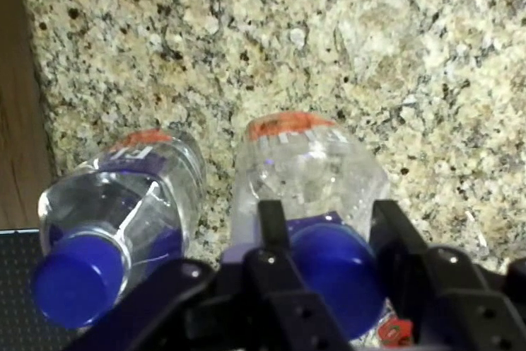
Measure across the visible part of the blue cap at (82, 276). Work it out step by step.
Real span ≈ 3.4 cm
Edges: (45, 314), (114, 245)
Apparent span = √((114 - 45)² + (314 - 245)²) = 98 px
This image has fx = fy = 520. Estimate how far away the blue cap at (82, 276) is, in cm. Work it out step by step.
Distance = focal length × real span / apparent span = 520 × 3.4 / 98 = 18.0 cm
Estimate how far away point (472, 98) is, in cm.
33.7
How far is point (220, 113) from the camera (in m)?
0.35
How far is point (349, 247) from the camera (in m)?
0.15
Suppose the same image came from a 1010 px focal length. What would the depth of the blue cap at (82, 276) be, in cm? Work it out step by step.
Distance = focal length × real span / apparent span = 1010 × 3.4 / 98 = 35.0 cm
